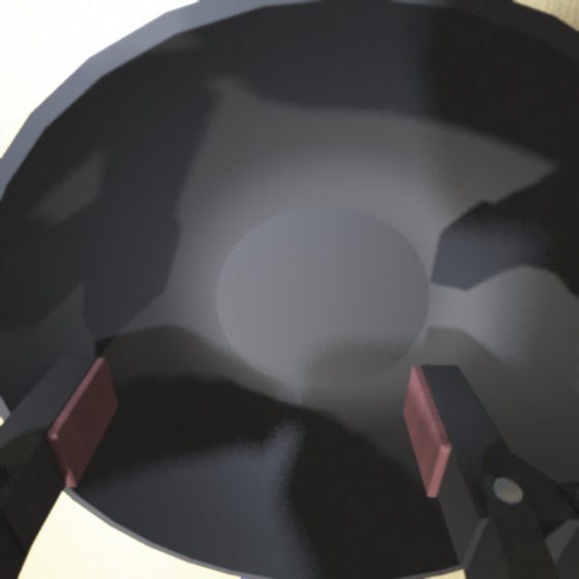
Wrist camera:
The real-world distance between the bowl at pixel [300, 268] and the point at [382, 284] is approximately 2.6cm.
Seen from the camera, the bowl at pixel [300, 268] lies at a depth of 12.7cm.
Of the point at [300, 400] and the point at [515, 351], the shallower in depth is the point at [515, 351].
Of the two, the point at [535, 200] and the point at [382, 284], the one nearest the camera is the point at [535, 200].
